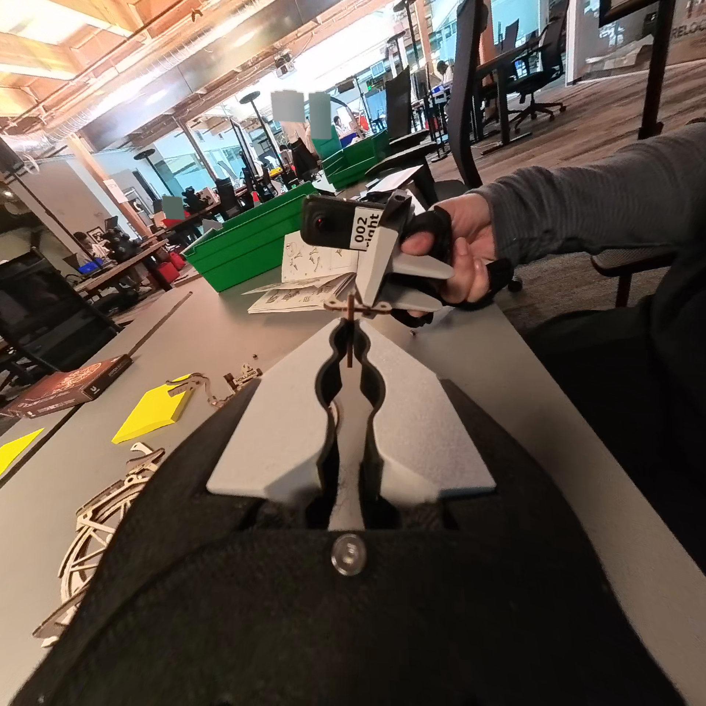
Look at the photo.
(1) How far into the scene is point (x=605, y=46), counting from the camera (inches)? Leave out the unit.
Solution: 171.3
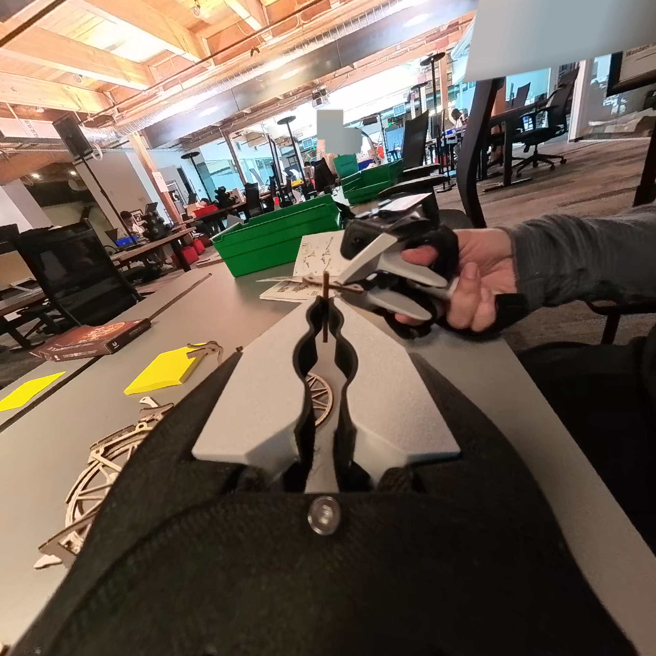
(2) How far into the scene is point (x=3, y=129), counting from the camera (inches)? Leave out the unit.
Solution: 169.0
